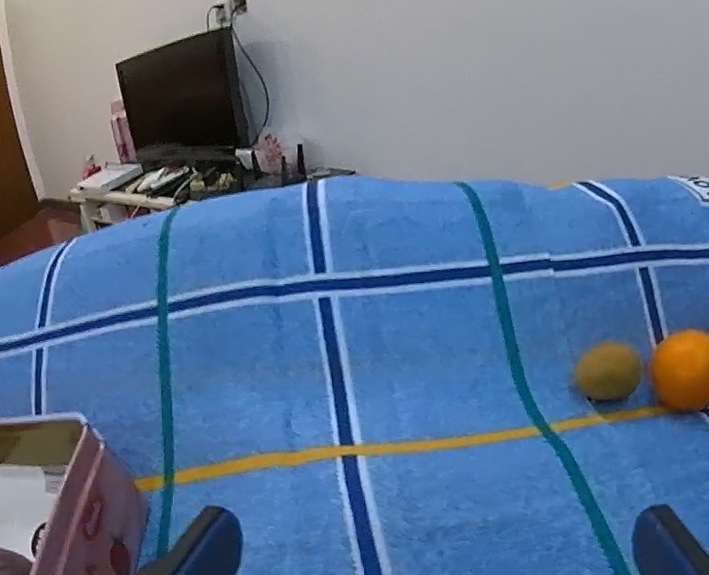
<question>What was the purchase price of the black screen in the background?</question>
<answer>The photo does not show its price.</answer>
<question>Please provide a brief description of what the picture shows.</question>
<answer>The picture shows a blue cloth with coloured stripes on which two round, fruit-like objects and a pink container rest, with a black screen on a cluttered table against a pale wall in the background.</answer>
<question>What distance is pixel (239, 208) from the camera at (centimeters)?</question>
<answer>Roughly 23.8 centimetres.</answer>
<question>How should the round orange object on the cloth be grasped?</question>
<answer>It should be grasped gently around its sides, with only enough force to prevent it from slipping or rolling.</answer>
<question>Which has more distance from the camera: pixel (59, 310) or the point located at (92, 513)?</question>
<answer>Pixel (59, 310).</answer>
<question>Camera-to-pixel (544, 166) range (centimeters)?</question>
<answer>Roughly 114.0 centimetres.</answer>
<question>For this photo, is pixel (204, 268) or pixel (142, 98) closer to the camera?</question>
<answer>Pixel (204, 268).</answer>
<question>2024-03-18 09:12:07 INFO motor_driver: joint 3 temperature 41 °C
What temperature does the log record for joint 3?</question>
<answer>41 °C.</answer>
